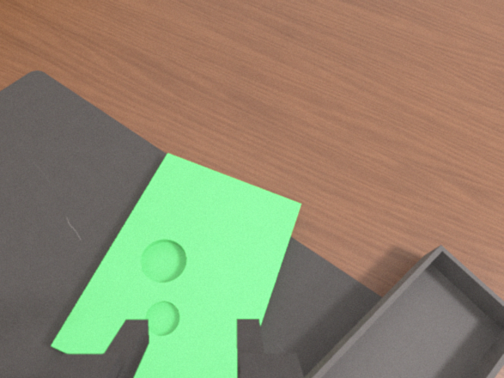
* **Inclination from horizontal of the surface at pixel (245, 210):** 0 deg
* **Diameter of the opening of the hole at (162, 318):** 1 in
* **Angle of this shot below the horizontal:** 58 deg
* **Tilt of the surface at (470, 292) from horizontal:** 89 deg
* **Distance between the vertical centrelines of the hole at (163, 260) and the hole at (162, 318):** 2 in
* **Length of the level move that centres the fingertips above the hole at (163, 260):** 3 in
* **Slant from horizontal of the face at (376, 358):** 0 deg
